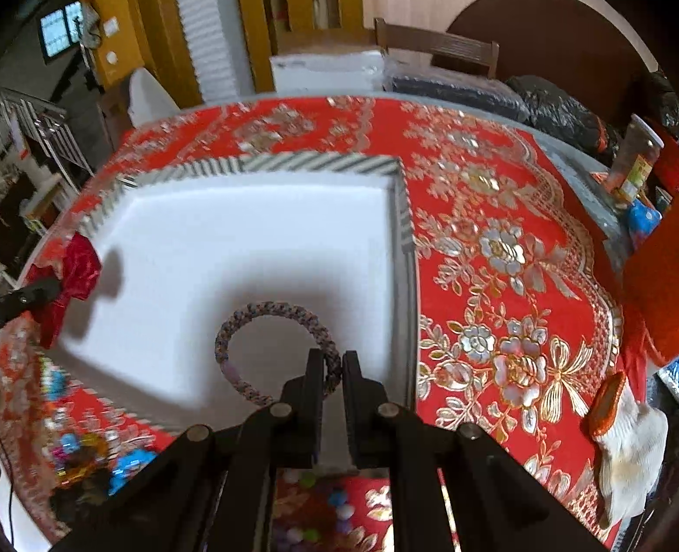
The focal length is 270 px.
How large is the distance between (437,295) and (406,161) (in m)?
0.171

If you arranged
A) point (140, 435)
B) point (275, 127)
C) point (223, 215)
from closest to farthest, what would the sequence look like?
point (140, 435)
point (223, 215)
point (275, 127)

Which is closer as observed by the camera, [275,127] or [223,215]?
[223,215]

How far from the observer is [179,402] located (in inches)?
5.25

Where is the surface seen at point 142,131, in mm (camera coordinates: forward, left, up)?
(428, 453, 348)

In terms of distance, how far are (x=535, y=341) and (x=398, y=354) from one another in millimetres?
109

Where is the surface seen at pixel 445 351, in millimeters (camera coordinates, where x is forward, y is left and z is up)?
(154, -67, -46)

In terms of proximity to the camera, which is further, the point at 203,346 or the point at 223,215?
the point at 223,215

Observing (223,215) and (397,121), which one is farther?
(397,121)

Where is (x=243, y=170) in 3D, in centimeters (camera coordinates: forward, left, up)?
(23.3, 9.2, 10.3)

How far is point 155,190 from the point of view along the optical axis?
248mm

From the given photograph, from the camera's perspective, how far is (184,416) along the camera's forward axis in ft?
0.422

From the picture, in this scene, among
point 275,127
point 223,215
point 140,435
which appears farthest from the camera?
point 275,127

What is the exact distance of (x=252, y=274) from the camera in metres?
0.187

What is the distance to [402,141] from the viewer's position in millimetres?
301

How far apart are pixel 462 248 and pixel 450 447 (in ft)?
0.557

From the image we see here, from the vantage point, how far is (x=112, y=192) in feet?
0.735

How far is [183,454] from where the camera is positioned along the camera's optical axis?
0.049 meters

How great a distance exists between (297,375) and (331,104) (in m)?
0.419

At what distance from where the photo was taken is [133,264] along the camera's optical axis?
7.84 inches

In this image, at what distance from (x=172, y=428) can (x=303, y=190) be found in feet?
0.723

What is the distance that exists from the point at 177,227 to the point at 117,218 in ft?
0.390

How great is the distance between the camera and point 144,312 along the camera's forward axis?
6.72 inches
